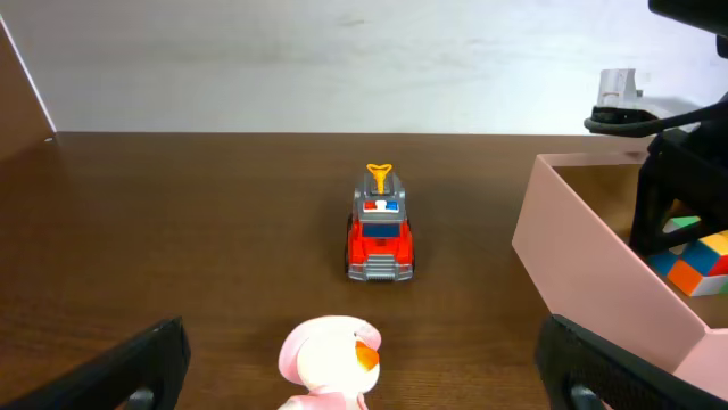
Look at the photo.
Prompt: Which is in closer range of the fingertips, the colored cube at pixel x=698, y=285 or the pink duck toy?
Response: the pink duck toy

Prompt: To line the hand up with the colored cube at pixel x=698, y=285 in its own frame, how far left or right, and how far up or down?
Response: 0.273 m right, then 0.117 m down

